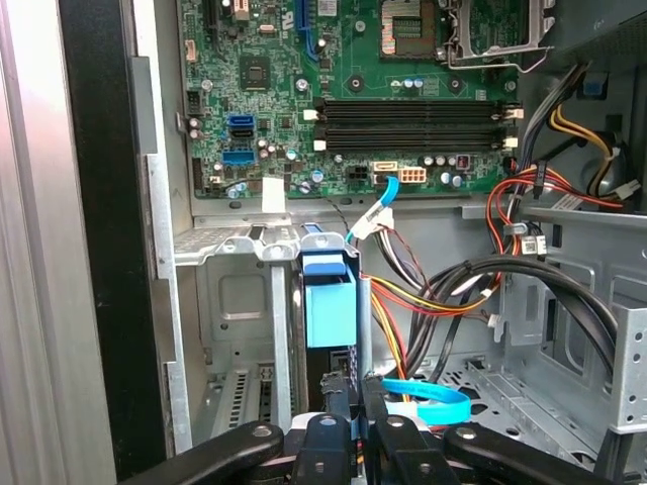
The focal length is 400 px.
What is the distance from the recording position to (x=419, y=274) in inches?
11.50

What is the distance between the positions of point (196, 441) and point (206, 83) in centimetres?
23.1

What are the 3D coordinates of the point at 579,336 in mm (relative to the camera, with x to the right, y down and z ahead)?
(180, 63, 278)

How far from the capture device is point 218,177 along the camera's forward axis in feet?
0.939

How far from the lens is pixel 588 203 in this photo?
0.304 metres

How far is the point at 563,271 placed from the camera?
264mm

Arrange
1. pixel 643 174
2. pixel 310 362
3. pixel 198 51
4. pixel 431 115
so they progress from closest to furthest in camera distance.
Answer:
pixel 310 362
pixel 198 51
pixel 431 115
pixel 643 174

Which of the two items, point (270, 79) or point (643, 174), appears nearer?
point (270, 79)

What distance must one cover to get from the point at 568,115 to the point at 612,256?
15.4 cm

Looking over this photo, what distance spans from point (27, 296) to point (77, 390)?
0.084 m

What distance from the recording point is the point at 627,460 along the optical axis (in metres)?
0.208

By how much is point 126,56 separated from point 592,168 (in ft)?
1.158

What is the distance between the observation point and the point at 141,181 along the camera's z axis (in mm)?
136

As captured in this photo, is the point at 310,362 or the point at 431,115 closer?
the point at 310,362

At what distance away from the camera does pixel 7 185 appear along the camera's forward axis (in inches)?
11.37

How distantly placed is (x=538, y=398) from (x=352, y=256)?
0.724 feet

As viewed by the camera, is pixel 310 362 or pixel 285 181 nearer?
pixel 310 362

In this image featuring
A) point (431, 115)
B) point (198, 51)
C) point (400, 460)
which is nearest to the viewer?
point (400, 460)

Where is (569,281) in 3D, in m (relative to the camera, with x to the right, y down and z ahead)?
(0.145, 0.020, 0.233)

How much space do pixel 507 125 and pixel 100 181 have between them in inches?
11.12

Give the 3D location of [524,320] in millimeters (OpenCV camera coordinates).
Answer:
(145, 53, 288)

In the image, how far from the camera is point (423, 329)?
0.273 meters

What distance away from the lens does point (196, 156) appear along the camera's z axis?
28.5cm
